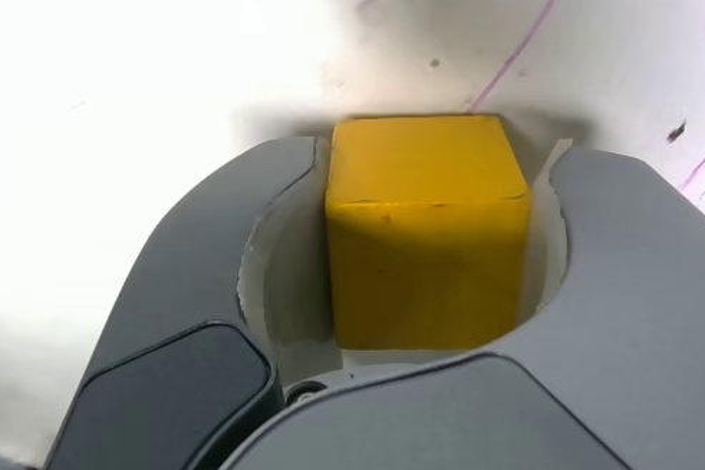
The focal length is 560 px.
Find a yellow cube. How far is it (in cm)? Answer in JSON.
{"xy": [427, 233], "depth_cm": 10.6}
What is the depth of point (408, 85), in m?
0.14
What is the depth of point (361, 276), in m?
0.11
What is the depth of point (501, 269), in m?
0.11
